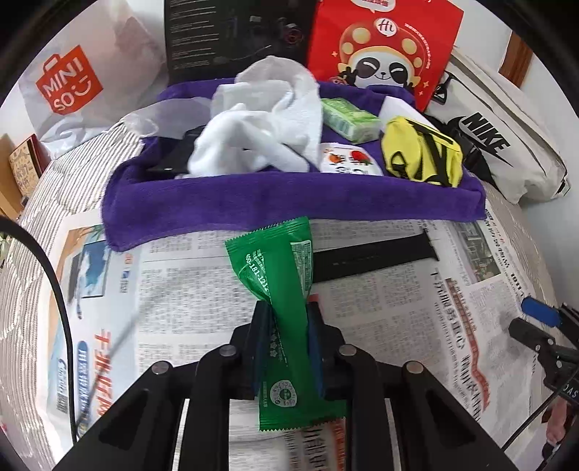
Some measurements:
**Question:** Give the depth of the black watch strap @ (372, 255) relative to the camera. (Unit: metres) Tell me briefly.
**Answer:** Looks like 0.154 meters.

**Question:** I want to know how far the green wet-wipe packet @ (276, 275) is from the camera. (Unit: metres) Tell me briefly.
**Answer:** The depth is 0.120 meters.

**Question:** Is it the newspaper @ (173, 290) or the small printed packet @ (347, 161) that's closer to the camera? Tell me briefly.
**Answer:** It's the newspaper.

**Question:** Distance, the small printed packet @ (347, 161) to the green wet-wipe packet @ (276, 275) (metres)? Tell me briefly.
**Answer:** I'd say 0.136 meters.

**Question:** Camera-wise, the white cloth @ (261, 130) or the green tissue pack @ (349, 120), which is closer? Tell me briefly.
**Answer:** The white cloth is closer to the camera.

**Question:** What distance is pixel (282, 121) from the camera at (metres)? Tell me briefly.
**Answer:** Approximately 0.152 meters.

